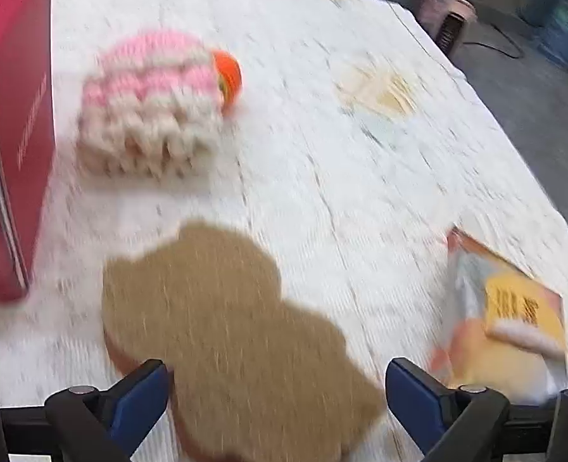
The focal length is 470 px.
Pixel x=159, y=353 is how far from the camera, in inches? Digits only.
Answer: 6.7
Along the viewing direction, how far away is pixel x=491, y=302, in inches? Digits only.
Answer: 8.7
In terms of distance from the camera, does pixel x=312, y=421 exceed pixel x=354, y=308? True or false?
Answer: False.
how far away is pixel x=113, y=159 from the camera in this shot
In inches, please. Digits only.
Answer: 10.0
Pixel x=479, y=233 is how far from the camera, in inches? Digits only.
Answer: 12.5
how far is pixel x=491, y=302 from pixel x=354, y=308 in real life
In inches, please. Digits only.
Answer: 2.9
